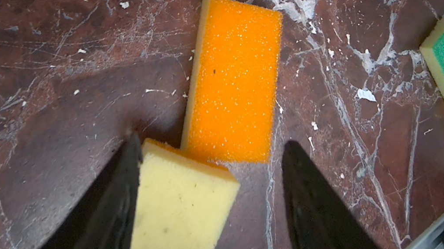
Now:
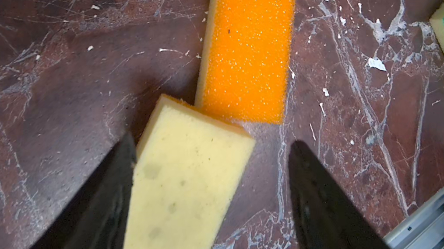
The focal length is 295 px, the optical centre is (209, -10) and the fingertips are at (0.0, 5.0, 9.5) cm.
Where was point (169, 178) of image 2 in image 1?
[152, 225]
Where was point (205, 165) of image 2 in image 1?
[188, 211]
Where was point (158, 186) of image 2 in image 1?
[142, 234]
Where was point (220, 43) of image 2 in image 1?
[205, 84]
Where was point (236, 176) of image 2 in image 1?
[220, 221]
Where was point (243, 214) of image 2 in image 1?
out of view
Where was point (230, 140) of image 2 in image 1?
[213, 184]
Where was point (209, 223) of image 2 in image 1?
out of view
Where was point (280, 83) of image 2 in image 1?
[266, 121]
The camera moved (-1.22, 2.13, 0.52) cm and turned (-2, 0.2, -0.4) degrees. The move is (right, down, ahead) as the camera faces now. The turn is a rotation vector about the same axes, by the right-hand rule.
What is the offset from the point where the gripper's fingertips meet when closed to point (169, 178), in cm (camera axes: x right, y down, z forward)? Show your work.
In image 1: (152, 225)
Lens distortion: small
With the camera's turn undone = (152, 225) rotated by (2, -0.2, 0.4) degrees = (151, 208)
Parallax in y = 208 - 178 = 30 px
Pixels from centre = 208 - (-10) = 218 px
Depth = (focal length · move down - pixels from centre · move ahead) / parallax = (295 · 2.13 - 218 · 0.52) / 30 = (628.35 - 113.36) / 30 = 514.99 / 30 = 17.2 cm
Right of the camera ≈ -2.4 cm
Down from the camera ≈ 10.3 cm
Offset = (right, down, depth) - fingertips = (-2.4, 10.3, 17.2) - (0.0, 5.0, 9.5) = (-2.4, 5.3, 7.7) cm
Between the fingers? no
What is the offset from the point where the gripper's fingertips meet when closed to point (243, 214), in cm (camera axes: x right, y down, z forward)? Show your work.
In image 1: out of view, so can't triangulate
Depth ≈ 23.2 cm
Right of the camera ≈ 2.6 cm
Down from the camera ≈ 16.6 cm
Offset = (right, down, depth) - fingertips = (2.6, 16.6, 23.2) - (0.0, 5.0, 9.5) = (2.6, 11.6, 13.7) cm
Between the fingers? no
